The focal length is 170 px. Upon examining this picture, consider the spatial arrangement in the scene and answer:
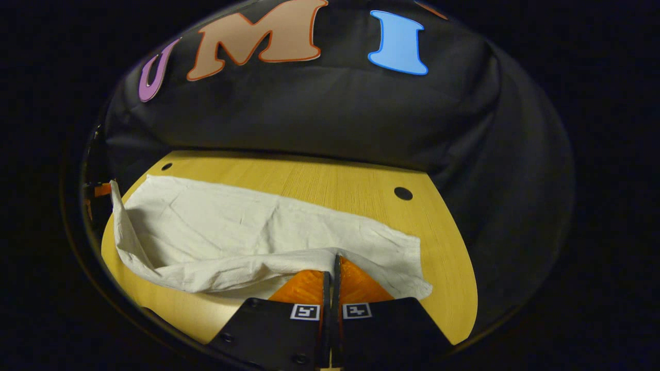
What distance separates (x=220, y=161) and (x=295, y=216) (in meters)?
0.355

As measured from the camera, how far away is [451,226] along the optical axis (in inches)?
12.92

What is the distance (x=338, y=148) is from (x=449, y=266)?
434 millimetres

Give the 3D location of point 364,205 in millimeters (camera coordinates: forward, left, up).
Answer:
(370, -77, -40)

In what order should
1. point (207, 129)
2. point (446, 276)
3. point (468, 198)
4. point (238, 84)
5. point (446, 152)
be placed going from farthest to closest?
point (468, 198)
point (446, 152)
point (207, 129)
point (238, 84)
point (446, 276)

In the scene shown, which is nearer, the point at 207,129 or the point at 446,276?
the point at 446,276

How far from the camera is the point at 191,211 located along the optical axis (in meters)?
0.274

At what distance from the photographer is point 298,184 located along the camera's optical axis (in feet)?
1.332

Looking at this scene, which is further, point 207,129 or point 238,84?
point 207,129

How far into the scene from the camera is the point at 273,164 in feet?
1.534

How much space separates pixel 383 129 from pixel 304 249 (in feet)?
1.226

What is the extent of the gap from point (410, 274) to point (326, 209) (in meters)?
0.219

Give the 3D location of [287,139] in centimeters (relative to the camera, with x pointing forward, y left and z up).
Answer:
(42.6, 11.8, 15.5)

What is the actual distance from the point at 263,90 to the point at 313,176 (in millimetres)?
293

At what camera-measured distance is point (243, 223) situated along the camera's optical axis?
284mm

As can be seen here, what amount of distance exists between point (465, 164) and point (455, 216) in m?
0.281

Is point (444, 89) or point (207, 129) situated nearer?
point (444, 89)

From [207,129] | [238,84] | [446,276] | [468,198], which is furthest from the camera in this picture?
[468,198]

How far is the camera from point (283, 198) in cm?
35.3

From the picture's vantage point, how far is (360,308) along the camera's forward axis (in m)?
0.061

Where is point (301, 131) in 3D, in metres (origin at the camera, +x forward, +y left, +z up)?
(0.405, 0.076, 0.173)

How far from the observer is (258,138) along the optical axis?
41.6 centimetres

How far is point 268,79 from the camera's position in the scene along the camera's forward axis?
0.290m
